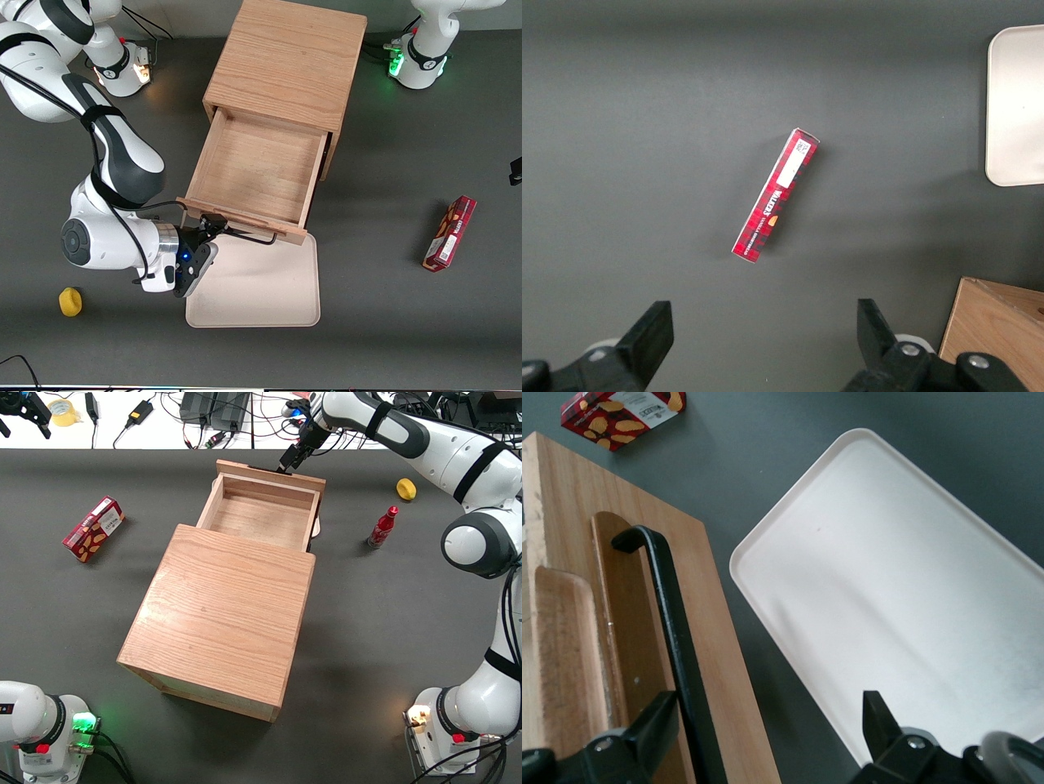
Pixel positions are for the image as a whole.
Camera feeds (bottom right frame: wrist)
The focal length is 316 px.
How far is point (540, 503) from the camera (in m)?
0.150
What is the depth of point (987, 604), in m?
0.318
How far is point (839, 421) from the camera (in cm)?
42.3
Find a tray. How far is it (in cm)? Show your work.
Position in the image: (905, 573)
Endpoints: (823, 713), (993, 529)
Size in the image = sqrt((993 - 823)**2 + (713 - 529)**2) = 251 px
True size ~ 27.5 cm
Depth = focal length * true size / size in the image = 316 * 27.5 / 251 = 34.6 cm
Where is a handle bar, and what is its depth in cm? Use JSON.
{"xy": [673, 613], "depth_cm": 15.2}
